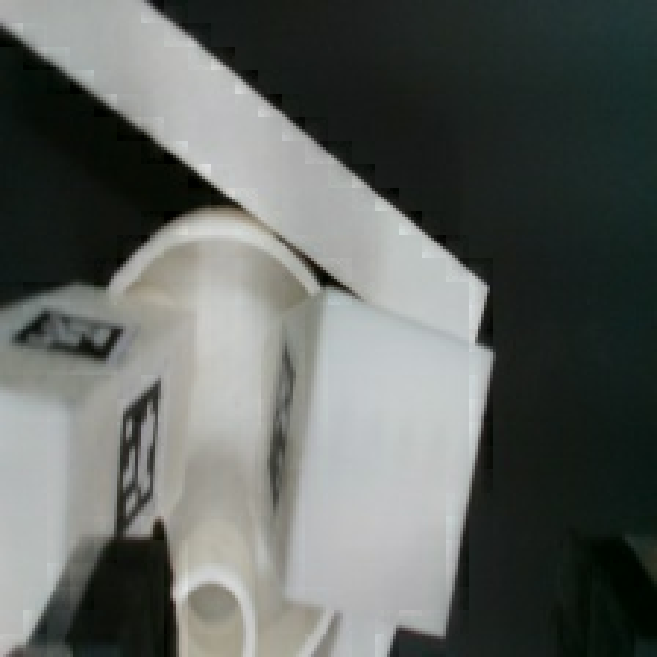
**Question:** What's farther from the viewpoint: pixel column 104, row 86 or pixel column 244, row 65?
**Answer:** pixel column 244, row 65

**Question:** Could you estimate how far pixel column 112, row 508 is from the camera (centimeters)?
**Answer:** approximately 11 centimetres

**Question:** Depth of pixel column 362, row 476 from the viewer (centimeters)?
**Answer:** approximately 9 centimetres

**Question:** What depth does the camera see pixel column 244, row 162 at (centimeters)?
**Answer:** approximately 15 centimetres

